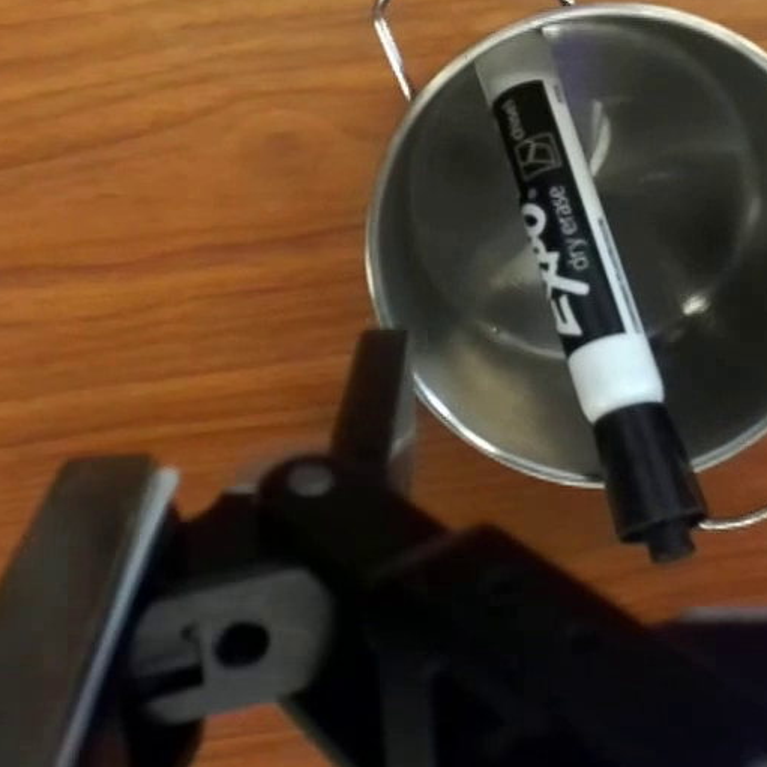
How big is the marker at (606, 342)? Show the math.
Actual size ≈ 11.7 cm
Opposite edges: (514, 39), (673, 559)
Size in the image = √((673 - 514)² + (559 - 39)²) = 544 px
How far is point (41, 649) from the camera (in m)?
0.090
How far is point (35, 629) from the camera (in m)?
0.093
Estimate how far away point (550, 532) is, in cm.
29.8
